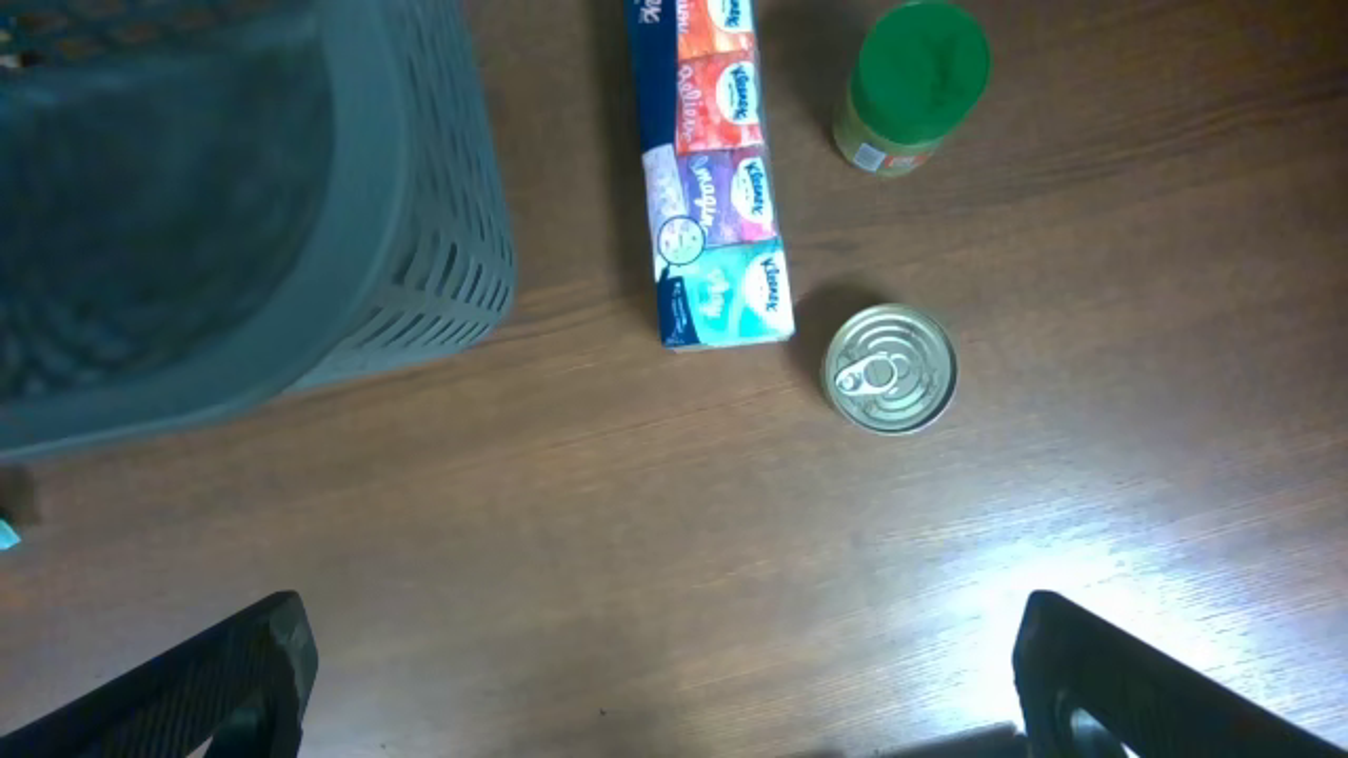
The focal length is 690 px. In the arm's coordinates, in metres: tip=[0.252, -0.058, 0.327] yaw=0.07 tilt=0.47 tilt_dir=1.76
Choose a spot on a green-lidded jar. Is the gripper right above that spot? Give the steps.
Green-lidded jar: at (917, 85)
Spot straight below the gripper: (701, 454)
Offset right in the image: about 0.110 m
Offset up in the image: about 0.196 m
Image right, in the arm's axes = (cos(yaw), sin(yaw)) = (cos(0.07), sin(0.07)) = (0.998, 0.070)
Image up, in the arm's axes = (-sin(yaw), cos(yaw)) = (-0.070, 0.998)
Move = offset right * image right + offset up * image up = 0.110 * (0.998, 0.070) + 0.196 * (-0.070, 0.998) = (0.096, 0.203) m
Goal = tip + move = (0.252, -0.058) + (0.096, 0.203) = (0.348, 0.145) m
Distance to move = sqrt(0.096^2 + 0.203^2) = 0.225 m
Lined up (within 0.02 m)? 0.225 >= 0.02, so no
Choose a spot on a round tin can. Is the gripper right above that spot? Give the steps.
Round tin can: at (889, 369)
Spot straight below the gripper: (701, 454)
Offset right in the image: about 0.109 m
Offset up in the image: about 0.053 m
Image right, in the arm's axes = (cos(yaw), sin(yaw)) = (cos(0.07), sin(0.07)) = (0.998, 0.070)
Image up, in the arm's axes = (-sin(yaw), cos(yaw)) = (-0.070, 0.998)
Move = offset right * image right + offset up * image up = 0.109 * (0.998, 0.070) + 0.053 * (-0.070, 0.998) = (0.105, 0.061) m
Goal = tip + move = (0.252, -0.058) + (0.105, 0.061) = (0.357, 0.003) m
Distance to move = sqrt(0.105^2 + 0.061^2) = 0.121 m
Lined up (within 0.02 m)? 0.121 >= 0.02, so no
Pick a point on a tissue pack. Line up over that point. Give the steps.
Tissue pack: at (712, 180)
Spot straight below the gripper: (701, 454)
Offset right in the image: about 0.006 m
Offset up in the image: about 0.156 m
Image right, in the arm's axes = (cos(yaw), sin(yaw)) = (cos(0.07), sin(0.07)) = (0.998, 0.070)
Image up, in the arm's axes = (-sin(yaw), cos(yaw)) = (-0.070, 0.998)
Move = offset right * image right + offset up * image up = 0.006 * (0.998, 0.070) + 0.156 * (-0.070, 0.998) = (-0.005, 0.156) m
Goal = tip + move = (0.252, -0.058) + (-0.005, 0.156) = (0.247, 0.098) m
Distance to move = sqrt((-0.005)^2 + 0.156^2) = 0.156 m
Lined up before moving (within 0.02 m)? 0.156 >= 0.02, so no
